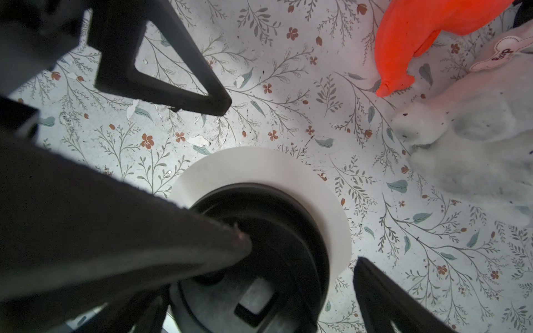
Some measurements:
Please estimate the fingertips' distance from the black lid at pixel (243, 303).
approx 0.7 inches
